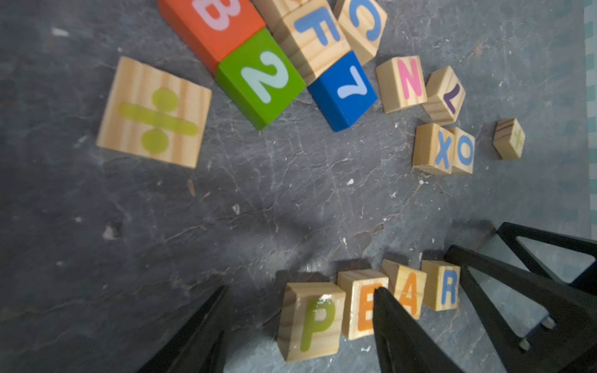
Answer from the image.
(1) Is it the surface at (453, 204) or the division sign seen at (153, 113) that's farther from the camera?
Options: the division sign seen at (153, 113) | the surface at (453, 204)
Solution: the surface at (453, 204)
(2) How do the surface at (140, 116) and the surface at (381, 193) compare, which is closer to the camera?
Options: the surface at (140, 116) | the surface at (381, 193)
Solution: the surface at (140, 116)
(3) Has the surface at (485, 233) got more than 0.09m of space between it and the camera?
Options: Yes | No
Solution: Yes
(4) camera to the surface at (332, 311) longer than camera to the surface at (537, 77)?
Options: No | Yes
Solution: No
